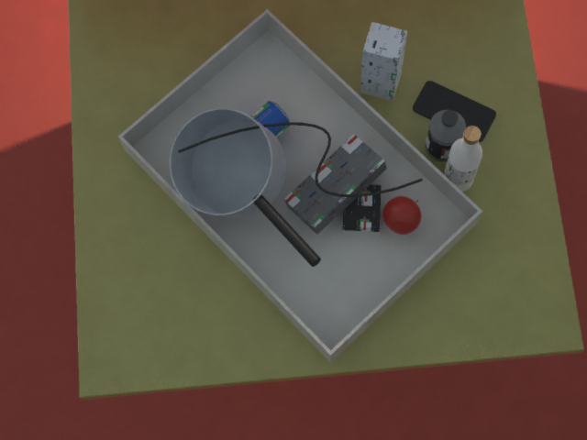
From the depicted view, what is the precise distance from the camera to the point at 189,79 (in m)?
2.191

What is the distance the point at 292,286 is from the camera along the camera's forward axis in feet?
6.980

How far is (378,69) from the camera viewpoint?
2.124m

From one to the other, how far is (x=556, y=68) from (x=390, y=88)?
98.5cm

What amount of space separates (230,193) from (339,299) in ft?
0.965

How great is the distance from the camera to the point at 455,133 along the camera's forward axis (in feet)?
6.871

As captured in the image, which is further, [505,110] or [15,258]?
[15,258]

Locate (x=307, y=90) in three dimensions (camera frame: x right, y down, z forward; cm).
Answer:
(2.9, -26.6, 225.4)

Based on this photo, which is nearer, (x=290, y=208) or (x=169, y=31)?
(x=290, y=208)

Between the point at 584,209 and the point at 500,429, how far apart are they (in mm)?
622

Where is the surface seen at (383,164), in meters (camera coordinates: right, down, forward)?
(0.175, -0.107, 2.133)

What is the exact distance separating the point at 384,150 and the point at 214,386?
576 millimetres

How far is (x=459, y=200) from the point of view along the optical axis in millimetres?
2124

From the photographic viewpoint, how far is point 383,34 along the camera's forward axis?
2080mm

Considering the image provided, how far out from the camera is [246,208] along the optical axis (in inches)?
79.82

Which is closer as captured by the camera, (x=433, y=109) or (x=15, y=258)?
(x=433, y=109)

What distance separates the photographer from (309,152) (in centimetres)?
221.2

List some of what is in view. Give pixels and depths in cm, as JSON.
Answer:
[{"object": "box", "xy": [336, 178], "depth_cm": 213.0}]
